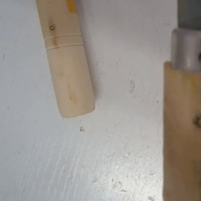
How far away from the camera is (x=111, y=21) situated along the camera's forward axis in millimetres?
200

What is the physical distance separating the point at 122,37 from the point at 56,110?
73mm

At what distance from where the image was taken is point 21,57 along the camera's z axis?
0.725 ft

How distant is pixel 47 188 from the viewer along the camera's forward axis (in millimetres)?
237

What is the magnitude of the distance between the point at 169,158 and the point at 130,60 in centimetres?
12.8

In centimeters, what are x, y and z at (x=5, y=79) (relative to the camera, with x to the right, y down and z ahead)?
(-6.5, -1.5, 22.7)

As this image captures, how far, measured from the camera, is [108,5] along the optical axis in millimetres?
198

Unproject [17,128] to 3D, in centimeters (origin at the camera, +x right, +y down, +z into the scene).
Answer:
(-5.8, 1.9, 23.3)

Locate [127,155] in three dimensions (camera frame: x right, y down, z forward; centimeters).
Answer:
(2.3, 4.1, 21.7)

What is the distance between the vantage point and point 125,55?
20.2 centimetres

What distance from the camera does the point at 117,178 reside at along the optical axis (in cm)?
22.2

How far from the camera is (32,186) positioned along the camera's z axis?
9.41 inches

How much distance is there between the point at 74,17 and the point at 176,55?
13.1 centimetres

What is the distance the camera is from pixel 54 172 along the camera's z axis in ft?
0.764

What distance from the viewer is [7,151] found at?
23.8 centimetres
